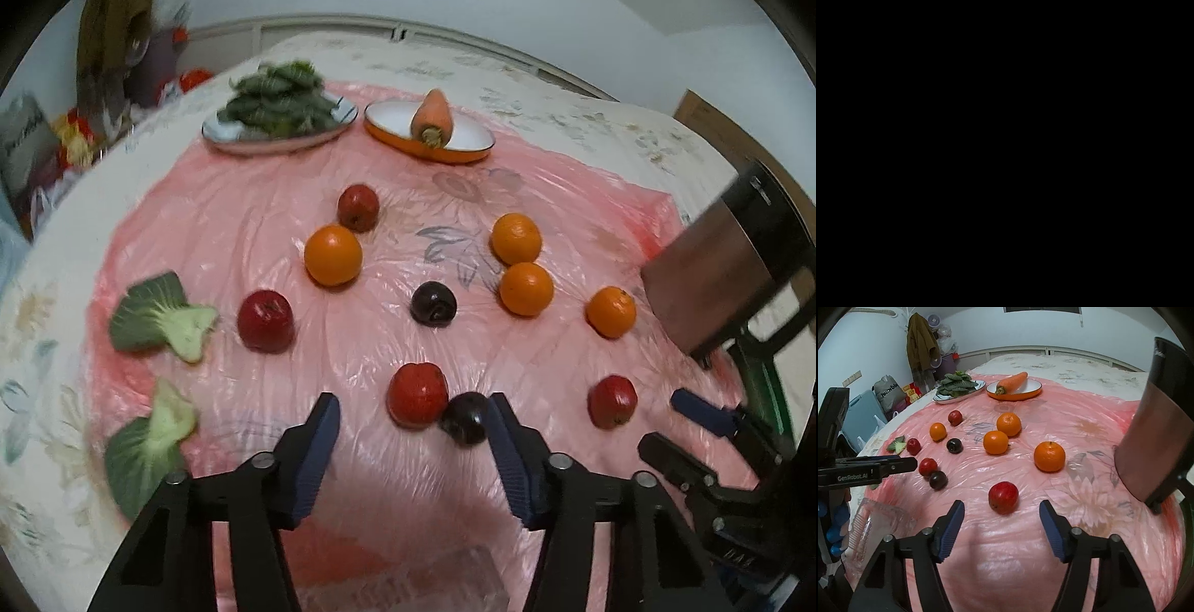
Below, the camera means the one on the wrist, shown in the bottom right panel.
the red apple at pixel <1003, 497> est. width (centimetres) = 3.3
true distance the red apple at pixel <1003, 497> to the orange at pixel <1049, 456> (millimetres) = 82
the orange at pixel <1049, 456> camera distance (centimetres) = 18.0
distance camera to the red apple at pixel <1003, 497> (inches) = 5.8
